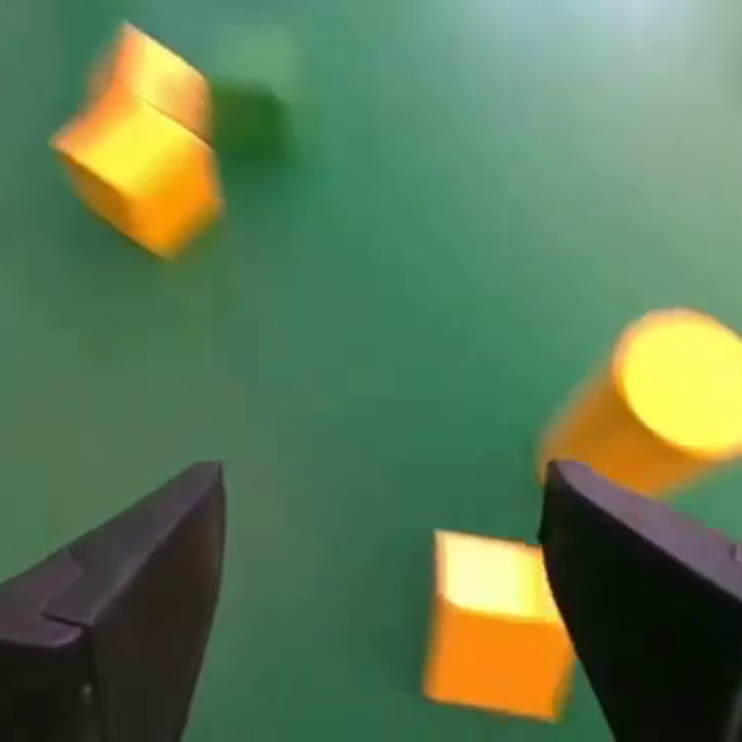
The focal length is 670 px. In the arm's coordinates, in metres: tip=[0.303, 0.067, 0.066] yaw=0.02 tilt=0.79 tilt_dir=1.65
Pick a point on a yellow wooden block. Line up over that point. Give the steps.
Yellow wooden block: pixel (501, 648)
Going straight down, the gripper lands at: (377, 563)
Gap right in the image ≈ 0.028 m
Gap up in the image ≈ -0.022 m
Image right, in the arm's axes = (cos(yaw), sin(yaw)) = (cos(0.02), sin(0.02)) = (1.000, 0.020)
Image up, in the arm's axes = (-sin(yaw), cos(yaw)) = (-0.020, 1.000)
Move = gap right · image right + gap up · image up = 0.028 · (1.000, 0.020) + (-0.022) · (-0.020, 1.000) = (0.028, -0.021) m
New position = tip + move = (0.303, 0.067) + (0.028, -0.021) = (0.331, 0.046) m
Length of the move = √(0.028² + (-0.021)²) = 0.035 m
Lined up already (within 0.02 m)? 0.035 ≥ 0.02, so no
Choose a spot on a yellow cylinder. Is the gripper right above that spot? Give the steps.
Yellow cylinder: pixel (670, 415)
Going straight down, the gripper lands at: (377, 563)
Gap right in the image ≈ 0.055 m
Gap up in the image ≈ 0.018 m
Image right, in the arm's axes = (cos(yaw), sin(yaw)) = (cos(0.02), sin(0.02)) = (1.000, 0.020)
Image up, in the arm's axes = (-sin(yaw), cos(yaw)) = (-0.020, 1.000)
Move = gap right · image right + gap up · image up = 0.055 · (1.000, 0.020) + 0.018 · (-0.020, 1.000) = (0.055, 0.019) m
New position = tip + move = (0.303, 0.067) + (0.055, 0.019) = (0.358, 0.086) m
Length of the move = √(0.055² + 0.019²) = 0.058 m
Lined up (within 0.02 m)? 0.058 ≥ 0.02, so no
